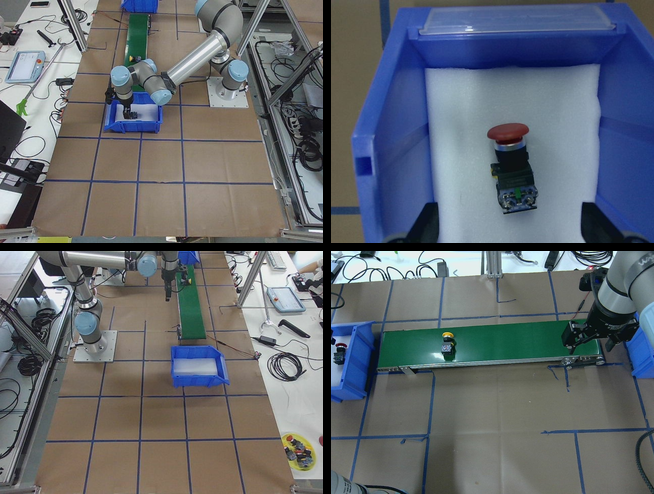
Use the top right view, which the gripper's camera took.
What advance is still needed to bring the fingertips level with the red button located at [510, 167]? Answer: 2.1 in.
